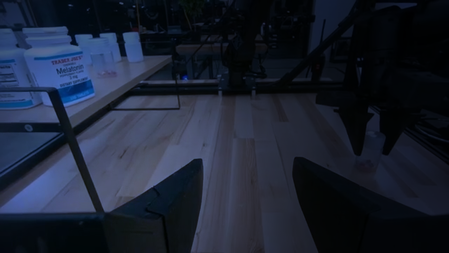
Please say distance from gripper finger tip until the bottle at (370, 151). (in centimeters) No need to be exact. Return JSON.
{"result_cm": 33}
